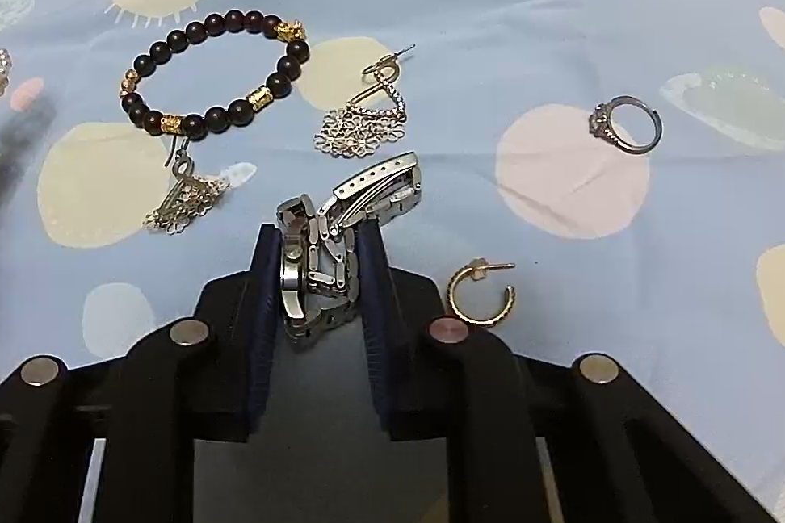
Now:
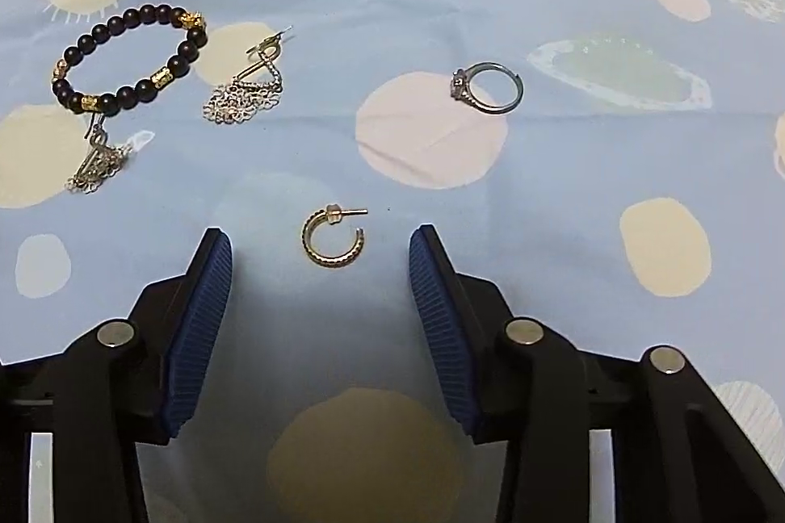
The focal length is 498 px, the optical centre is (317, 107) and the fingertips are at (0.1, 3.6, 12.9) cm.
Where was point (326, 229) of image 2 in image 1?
[470, 286]
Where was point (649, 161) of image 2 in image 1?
[775, 206]
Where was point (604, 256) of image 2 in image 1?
[741, 306]
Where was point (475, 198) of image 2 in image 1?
[622, 249]
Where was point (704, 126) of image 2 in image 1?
out of view
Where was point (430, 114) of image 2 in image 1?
[572, 153]
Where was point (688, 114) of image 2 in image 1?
out of view
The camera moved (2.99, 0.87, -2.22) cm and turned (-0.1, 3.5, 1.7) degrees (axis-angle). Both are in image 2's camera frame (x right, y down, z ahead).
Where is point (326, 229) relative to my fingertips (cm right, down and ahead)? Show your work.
Same point in image 1: (470, 286)
Lens distortion: too large to triangulate
Depth: about 13.9 cm
Right of the camera = (x - centre x) * depth / focal length = (326 - 317) * 13.9 / 498 = 0.3 cm
Down from the camera = (y - centre y) * depth / focal length = (229 - 107) * 13.9 / 498 = 3.4 cm
Offset = (right, down, depth) - fingertips = (0.3, 3.4, 13.9) - (0.1, 3.6, 12.9) = (0.2, -0.2, 1.0) cm
Between the fingers? maybe
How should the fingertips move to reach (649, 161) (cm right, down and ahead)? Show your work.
Same point in image 1: (775, 206)
Lens distortion: too large to triangulate
Depth: about 13.3 cm
Right of the camera: about 10.7 cm
Down from the camera: about 1.7 cm
Offset = (right, down, depth) - fingertips = (10.7, 1.7, 13.3) - (0.1, 3.6, 12.9) = (10.6, -1.9, 0.4) cm
Between the fingers? no
